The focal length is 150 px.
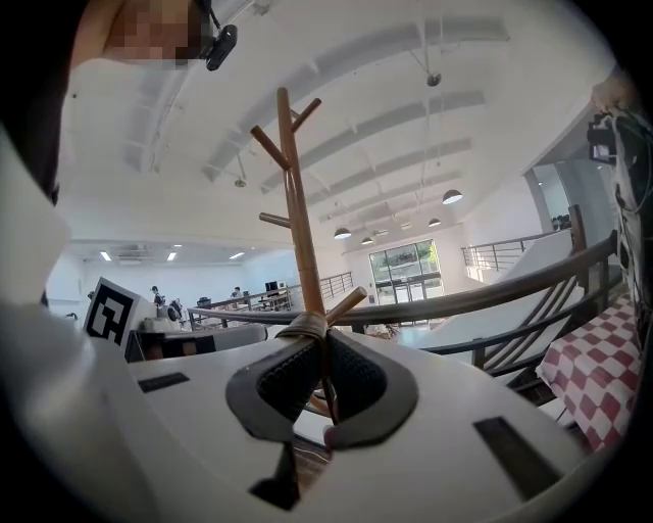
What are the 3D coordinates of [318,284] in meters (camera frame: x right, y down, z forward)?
(-0.015, 0.040, 0.241)

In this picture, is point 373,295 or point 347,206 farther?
point 373,295

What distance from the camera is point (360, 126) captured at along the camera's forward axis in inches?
93.30

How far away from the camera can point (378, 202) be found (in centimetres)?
490.0

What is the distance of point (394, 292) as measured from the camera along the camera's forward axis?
257.05 inches

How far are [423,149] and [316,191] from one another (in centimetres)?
302.4

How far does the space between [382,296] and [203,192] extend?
24.131 ft

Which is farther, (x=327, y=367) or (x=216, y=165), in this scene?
(x=216, y=165)

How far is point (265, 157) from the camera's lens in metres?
2.599

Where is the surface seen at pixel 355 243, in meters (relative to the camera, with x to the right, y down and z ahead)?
(1.208, -0.689, 6.755)

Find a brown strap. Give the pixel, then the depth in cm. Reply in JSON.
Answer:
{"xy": [303, 328], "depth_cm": 9.8}

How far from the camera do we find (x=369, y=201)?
16.125ft

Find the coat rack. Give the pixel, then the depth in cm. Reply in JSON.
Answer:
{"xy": [297, 203], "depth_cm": 24.5}

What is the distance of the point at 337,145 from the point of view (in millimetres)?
2775

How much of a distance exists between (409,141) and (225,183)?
4.150m

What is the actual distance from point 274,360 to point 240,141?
3171mm

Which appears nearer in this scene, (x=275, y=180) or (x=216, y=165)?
(x=216, y=165)

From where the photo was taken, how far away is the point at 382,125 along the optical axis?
91.65 inches

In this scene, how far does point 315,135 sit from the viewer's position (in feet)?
8.086
